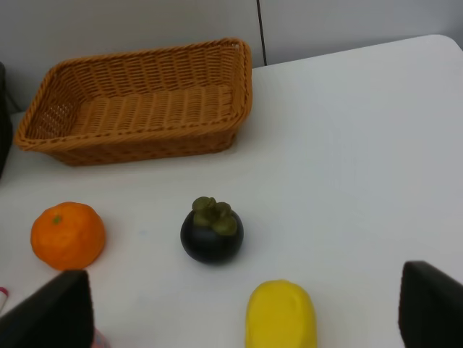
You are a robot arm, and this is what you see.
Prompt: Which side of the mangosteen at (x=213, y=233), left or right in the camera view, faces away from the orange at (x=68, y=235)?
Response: Right.

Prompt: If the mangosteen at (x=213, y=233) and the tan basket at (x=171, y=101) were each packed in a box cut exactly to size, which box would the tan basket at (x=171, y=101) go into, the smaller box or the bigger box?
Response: The bigger box.

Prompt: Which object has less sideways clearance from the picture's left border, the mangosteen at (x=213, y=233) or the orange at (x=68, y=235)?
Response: The orange.

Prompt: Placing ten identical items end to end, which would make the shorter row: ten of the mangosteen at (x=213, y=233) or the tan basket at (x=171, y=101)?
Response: The mangosteen.

